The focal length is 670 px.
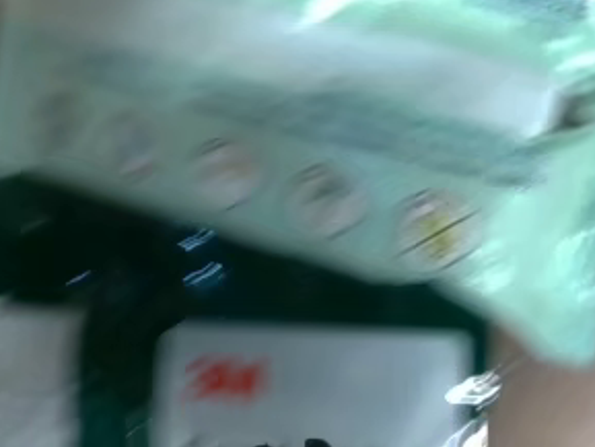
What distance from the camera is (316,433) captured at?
5.31 inches

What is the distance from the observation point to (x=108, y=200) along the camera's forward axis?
14.1 cm

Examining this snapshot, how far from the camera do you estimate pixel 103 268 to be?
14.3 cm

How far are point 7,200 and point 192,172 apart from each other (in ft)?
0.162

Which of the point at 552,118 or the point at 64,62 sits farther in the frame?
the point at 64,62

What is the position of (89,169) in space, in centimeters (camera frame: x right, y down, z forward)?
(-4.2, -1.1, 13.5)

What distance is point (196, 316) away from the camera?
13.9cm

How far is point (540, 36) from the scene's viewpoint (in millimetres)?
111

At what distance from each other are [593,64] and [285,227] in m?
0.059

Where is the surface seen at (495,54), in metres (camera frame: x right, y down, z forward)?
(0.032, -0.027, 0.112)

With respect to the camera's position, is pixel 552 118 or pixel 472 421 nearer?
pixel 552 118

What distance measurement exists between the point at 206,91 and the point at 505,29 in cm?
5.3

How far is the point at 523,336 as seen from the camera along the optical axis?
13.1 centimetres

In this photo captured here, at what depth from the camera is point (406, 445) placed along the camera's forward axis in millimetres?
133

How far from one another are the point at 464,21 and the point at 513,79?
13mm

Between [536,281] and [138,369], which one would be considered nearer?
[536,281]

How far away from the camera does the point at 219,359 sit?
0.138 m

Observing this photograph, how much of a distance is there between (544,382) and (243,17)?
9.0 centimetres

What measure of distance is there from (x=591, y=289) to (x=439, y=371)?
0.033m

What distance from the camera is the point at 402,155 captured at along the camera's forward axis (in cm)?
11.5

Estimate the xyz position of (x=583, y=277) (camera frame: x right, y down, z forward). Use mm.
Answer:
(49, 9, 115)
